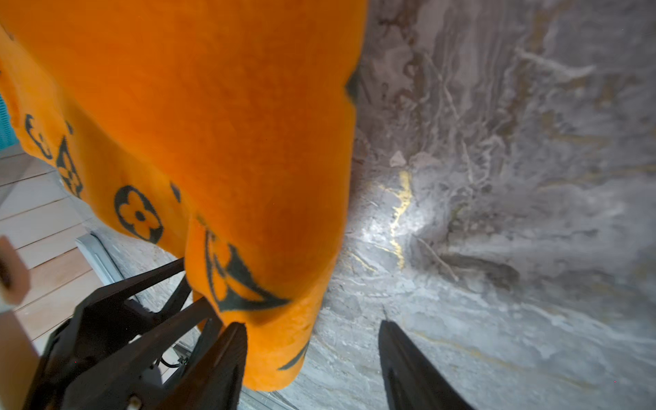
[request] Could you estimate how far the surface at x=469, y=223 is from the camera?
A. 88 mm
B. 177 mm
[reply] A
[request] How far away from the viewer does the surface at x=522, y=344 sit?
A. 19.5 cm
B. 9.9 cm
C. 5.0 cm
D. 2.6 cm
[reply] B
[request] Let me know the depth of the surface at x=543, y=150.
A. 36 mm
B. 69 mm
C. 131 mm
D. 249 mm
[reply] B
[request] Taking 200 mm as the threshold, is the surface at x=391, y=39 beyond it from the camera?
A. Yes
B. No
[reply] B
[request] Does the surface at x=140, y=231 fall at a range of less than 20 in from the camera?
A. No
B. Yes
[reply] B
